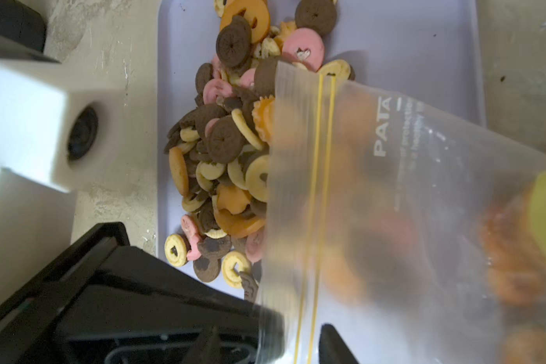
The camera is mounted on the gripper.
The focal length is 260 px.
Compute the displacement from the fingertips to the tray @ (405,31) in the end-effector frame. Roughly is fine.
Right 4 in, up 4 in, forward 6 in.

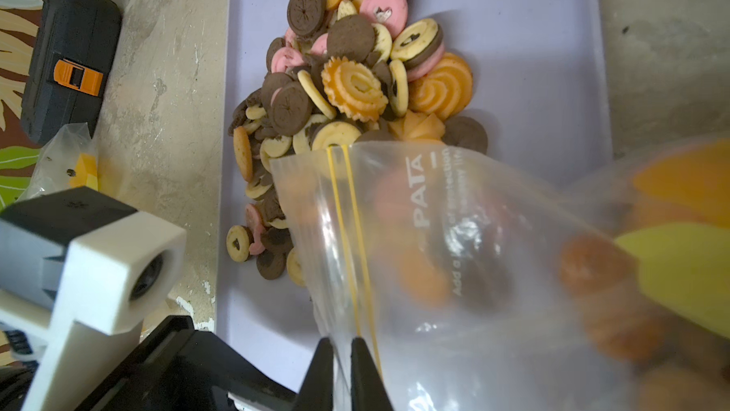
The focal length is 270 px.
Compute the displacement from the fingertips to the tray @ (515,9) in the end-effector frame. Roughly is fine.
Right 4 in, up 4 in, forward 5 in.

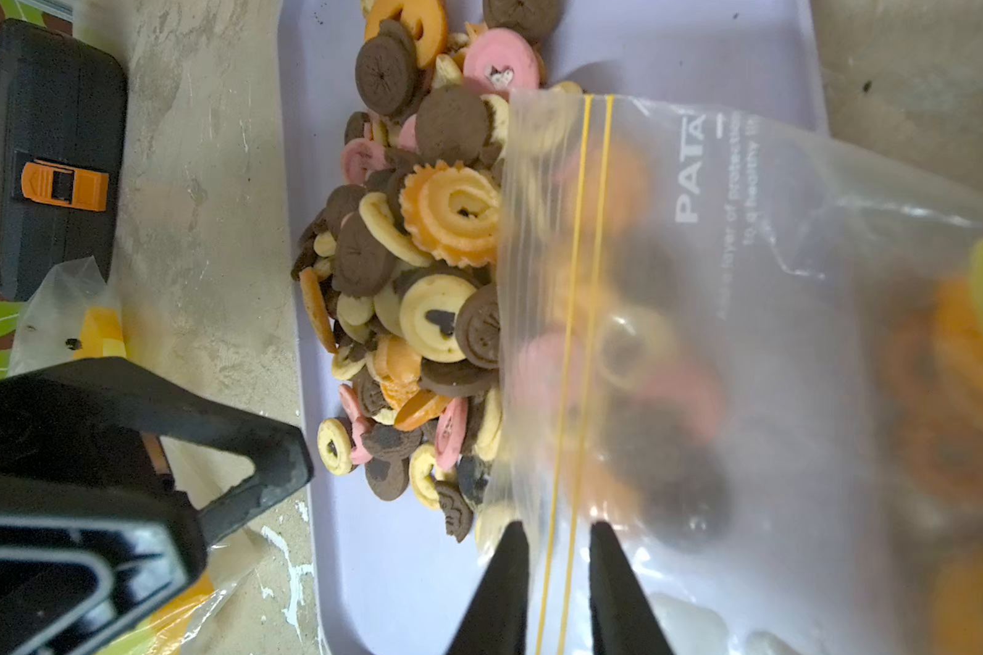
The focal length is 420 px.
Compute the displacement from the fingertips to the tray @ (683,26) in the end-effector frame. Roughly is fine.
Right 2 in, up 4 in, forward 4 in.

